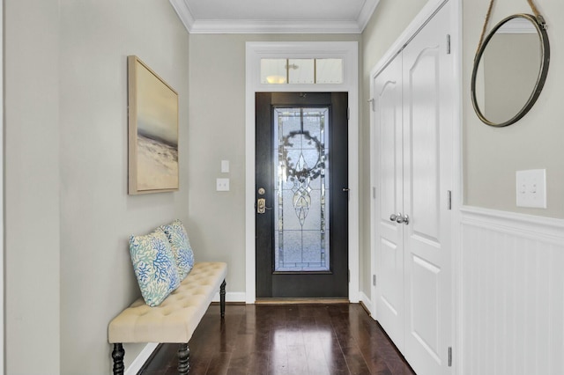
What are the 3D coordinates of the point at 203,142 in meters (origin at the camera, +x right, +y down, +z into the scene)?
(-0.77, -0.44, 3.27)

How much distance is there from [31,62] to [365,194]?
2.72 m

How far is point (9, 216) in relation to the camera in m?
0.83

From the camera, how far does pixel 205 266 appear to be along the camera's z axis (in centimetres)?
277

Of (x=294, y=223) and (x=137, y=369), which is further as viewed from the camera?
(x=294, y=223)

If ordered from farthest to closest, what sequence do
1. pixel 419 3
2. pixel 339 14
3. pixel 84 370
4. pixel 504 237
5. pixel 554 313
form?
1. pixel 339 14
2. pixel 419 3
3. pixel 84 370
4. pixel 504 237
5. pixel 554 313

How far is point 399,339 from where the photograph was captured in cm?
228

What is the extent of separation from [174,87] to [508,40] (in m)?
2.40

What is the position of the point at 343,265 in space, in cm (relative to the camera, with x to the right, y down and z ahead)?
(60, 77, 331)

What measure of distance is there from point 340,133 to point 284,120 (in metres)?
0.57

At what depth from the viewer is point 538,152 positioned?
1.09 metres

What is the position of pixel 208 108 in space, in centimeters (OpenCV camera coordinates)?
(-72, -77, 327)

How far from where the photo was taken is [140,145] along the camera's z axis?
2.02 meters

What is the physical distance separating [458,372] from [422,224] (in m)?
0.76

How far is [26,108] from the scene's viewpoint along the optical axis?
34.5 inches

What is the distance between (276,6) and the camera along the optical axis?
9.68 ft

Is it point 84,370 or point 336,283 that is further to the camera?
point 336,283

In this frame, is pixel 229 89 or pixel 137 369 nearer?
pixel 137 369

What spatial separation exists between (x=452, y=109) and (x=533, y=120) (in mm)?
519

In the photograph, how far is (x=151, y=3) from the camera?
90.8 inches

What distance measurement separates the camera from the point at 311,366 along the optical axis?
2105 millimetres

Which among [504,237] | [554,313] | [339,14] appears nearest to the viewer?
[554,313]

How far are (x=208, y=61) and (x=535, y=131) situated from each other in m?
2.86
